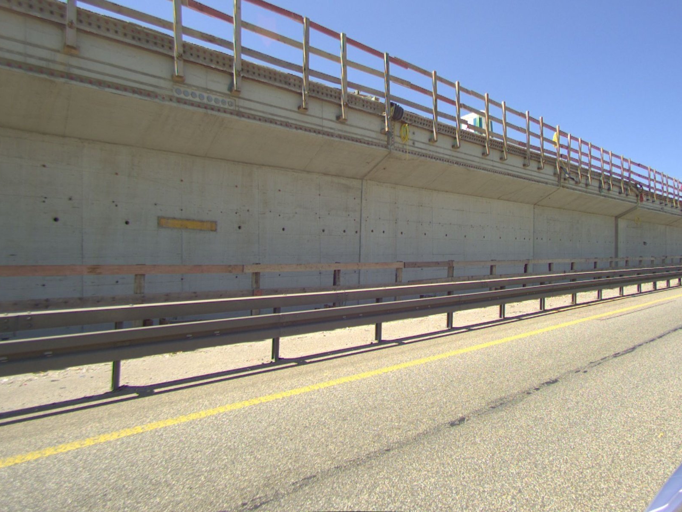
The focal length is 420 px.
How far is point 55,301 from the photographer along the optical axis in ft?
20.7

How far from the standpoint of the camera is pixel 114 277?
8.19 m

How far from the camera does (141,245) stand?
8.48 metres

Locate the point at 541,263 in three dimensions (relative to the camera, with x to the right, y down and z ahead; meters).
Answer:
(8.89, 0.32, 18.40)

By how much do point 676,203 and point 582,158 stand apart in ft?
50.5

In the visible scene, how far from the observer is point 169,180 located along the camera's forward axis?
346 inches

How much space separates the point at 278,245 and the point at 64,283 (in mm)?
4369

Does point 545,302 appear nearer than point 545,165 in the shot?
Yes

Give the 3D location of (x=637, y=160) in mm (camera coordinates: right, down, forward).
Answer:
(16488, -5127, 22845)

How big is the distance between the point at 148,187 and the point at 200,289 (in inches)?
88.2

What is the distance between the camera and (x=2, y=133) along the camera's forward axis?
7.17m

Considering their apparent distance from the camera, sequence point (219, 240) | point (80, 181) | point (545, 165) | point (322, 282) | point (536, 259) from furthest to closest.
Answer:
point (545, 165)
point (536, 259)
point (322, 282)
point (219, 240)
point (80, 181)

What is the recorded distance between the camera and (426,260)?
11338mm

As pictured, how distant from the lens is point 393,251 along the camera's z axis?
12.7 metres

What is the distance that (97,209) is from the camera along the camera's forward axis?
8021 millimetres

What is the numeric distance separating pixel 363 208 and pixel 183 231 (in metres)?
5.02

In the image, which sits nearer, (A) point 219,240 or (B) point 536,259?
(A) point 219,240

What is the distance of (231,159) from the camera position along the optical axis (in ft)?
31.4

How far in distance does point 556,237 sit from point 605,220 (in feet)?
20.0

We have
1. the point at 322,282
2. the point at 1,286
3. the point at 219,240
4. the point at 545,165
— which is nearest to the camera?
the point at 1,286

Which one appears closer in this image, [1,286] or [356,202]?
[1,286]

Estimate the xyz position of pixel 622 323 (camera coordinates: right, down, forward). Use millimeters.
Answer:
(5931, 1367, 8691)

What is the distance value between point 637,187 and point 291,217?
21.1 m
